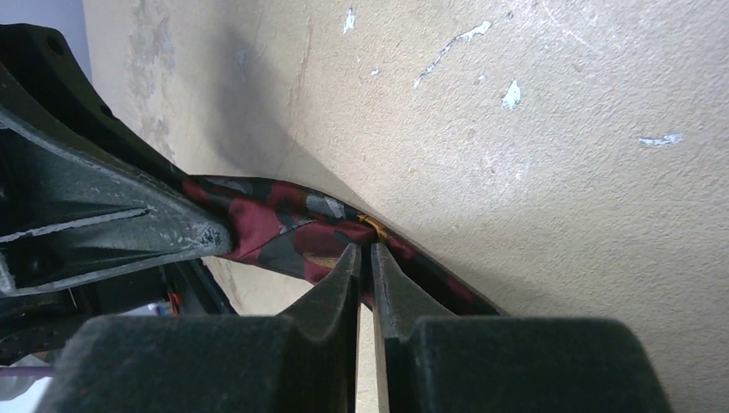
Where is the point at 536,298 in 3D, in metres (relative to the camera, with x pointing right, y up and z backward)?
(0.050, -0.026, -0.112)

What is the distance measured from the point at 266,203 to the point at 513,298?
10.4cm

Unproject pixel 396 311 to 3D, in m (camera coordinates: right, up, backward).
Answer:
(0.005, -0.021, -0.081)

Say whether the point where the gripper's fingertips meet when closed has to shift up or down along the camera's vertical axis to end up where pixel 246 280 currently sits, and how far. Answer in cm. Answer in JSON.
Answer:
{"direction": "down", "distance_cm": 3.1}

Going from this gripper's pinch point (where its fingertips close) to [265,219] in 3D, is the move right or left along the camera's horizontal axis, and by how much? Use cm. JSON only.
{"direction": "left", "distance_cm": 4.2}

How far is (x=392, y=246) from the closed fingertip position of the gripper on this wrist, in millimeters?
12

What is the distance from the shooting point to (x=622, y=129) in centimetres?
8.8

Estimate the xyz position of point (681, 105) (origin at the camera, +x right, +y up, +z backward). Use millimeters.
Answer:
(67, 23, -79)

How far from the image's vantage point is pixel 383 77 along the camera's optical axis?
13.4 cm

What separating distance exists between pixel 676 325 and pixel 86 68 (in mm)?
594

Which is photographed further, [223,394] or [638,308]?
[638,308]

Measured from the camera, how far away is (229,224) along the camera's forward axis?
6.36 inches

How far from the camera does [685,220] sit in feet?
0.273

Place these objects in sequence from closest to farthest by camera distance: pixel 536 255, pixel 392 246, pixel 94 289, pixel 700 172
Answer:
pixel 700 172 < pixel 536 255 < pixel 392 246 < pixel 94 289

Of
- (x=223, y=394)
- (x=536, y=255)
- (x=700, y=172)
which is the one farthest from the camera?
(x=536, y=255)

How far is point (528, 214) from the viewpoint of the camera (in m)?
0.108

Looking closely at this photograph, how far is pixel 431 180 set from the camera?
0.130 m

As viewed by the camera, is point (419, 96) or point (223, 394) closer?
point (223, 394)

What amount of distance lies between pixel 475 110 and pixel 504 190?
0.084ft

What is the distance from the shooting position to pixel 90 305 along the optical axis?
0.289 m

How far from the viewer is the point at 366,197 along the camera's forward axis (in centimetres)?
15.4

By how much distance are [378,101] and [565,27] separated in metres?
0.065

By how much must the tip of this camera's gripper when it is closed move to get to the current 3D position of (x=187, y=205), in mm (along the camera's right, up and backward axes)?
(-74, 18, -4)

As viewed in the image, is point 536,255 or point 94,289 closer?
point 536,255

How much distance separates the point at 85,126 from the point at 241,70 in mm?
78

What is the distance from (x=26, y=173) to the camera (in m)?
0.138

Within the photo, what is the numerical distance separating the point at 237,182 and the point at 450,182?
9.5 centimetres
